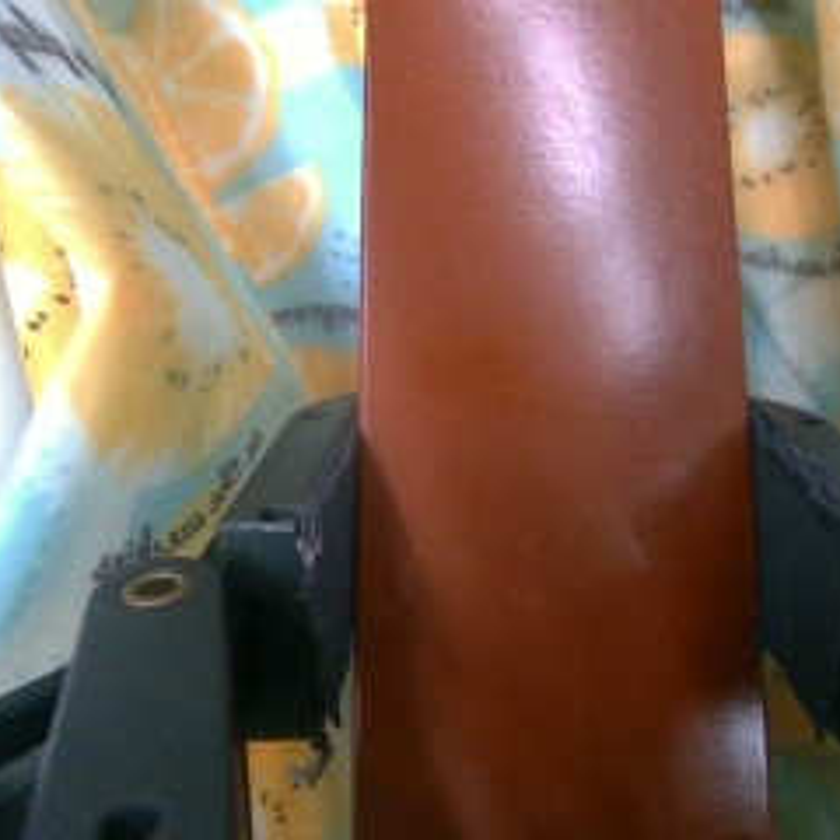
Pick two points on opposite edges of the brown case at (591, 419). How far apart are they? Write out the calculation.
Actual size ≈ 4.7 cm
Opposite edges: (362, 419), (743, 419)
Size in pixels = 743 - 362 = 381 px
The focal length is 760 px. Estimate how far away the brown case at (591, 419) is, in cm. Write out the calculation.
Depth = focal length × actual size / size in pixels = 760 × 4.7 / 381 = 9.4 cm
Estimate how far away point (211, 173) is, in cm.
15.1
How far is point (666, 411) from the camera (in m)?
0.09
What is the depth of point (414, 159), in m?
0.10
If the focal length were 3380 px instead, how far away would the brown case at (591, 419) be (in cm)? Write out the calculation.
Depth = focal length × actual size / size in pixels = 3380 × 4.7 / 381 = 41.7 cm
